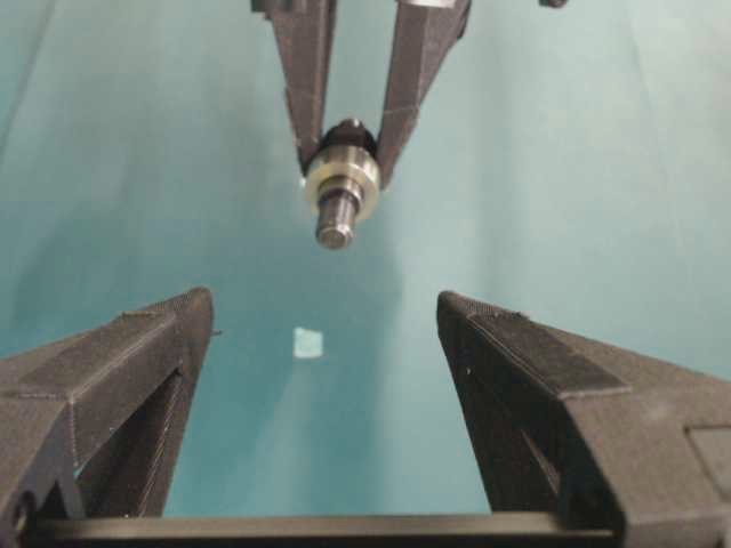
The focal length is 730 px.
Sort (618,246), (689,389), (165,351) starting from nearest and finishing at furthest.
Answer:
(689,389) < (165,351) < (618,246)

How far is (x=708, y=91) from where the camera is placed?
43.1 cm

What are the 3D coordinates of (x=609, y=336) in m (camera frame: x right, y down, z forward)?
(0.119, 0.031, 0.335)

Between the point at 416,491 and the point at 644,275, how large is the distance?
16.1 cm

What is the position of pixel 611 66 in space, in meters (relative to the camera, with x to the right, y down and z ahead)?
(0.155, -0.121, 0.434)

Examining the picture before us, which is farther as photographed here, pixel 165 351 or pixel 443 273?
pixel 443 273

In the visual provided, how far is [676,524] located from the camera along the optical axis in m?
0.066

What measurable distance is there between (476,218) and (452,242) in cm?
2.1

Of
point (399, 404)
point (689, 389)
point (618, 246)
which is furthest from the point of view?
point (618, 246)

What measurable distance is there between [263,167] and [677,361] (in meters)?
0.218

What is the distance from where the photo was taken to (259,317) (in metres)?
0.320

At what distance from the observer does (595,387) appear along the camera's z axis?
3.34 inches

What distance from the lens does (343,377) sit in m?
0.309

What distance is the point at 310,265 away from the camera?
0.337 meters

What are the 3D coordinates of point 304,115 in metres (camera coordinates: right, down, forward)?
(-0.016, -0.053, 0.251)

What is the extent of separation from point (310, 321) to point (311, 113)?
0.105m

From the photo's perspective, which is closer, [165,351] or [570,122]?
[165,351]

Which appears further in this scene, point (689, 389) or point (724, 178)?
point (724, 178)

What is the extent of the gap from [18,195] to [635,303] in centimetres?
29.6

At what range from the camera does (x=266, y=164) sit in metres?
0.366

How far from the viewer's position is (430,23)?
0.783ft

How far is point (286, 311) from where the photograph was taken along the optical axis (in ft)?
1.060

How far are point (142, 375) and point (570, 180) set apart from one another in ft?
1.045
